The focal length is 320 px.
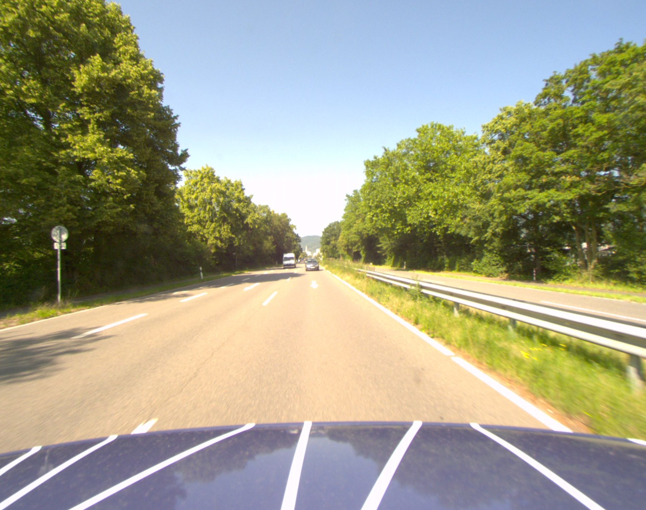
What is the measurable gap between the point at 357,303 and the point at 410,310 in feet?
10.9

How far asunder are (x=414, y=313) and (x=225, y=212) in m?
38.2

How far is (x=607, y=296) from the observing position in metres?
16.5

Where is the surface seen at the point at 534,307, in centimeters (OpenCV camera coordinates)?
(729, 184, 1157)

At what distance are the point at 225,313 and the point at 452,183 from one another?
33.9 m

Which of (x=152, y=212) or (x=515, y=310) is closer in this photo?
(x=515, y=310)

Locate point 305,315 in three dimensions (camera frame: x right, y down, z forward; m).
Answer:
(-0.54, 1.81, 9.67)

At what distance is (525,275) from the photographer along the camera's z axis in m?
28.2

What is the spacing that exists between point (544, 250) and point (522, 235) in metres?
4.18

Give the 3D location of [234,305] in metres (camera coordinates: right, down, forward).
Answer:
(-3.37, 1.89, 12.08)

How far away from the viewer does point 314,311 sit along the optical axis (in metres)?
10.1

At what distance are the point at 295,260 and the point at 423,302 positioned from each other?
1721 inches

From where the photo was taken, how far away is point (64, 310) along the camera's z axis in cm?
1133

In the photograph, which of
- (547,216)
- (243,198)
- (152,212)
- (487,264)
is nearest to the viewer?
(152,212)

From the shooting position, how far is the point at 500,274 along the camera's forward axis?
29.2m

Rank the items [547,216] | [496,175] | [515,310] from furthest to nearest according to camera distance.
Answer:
1. [496,175]
2. [547,216]
3. [515,310]

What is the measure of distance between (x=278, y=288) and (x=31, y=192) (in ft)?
38.1

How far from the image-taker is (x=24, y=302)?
1386 cm

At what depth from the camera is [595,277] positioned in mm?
20108

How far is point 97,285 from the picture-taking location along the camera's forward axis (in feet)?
62.8

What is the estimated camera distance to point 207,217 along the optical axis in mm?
40755

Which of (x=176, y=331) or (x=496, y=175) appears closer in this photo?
(x=176, y=331)

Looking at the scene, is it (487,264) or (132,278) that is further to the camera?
(487,264)
